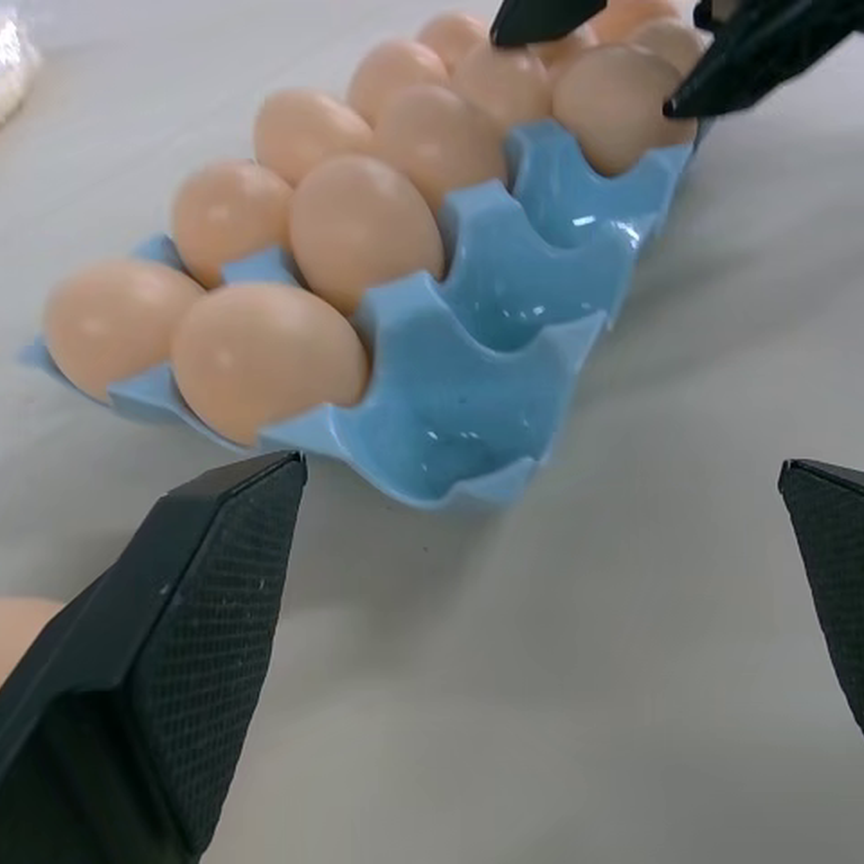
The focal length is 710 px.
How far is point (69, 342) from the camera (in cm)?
17.1
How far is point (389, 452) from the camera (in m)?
0.16
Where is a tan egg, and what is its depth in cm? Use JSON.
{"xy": [305, 126], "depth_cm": 21.7}
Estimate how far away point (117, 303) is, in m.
0.17
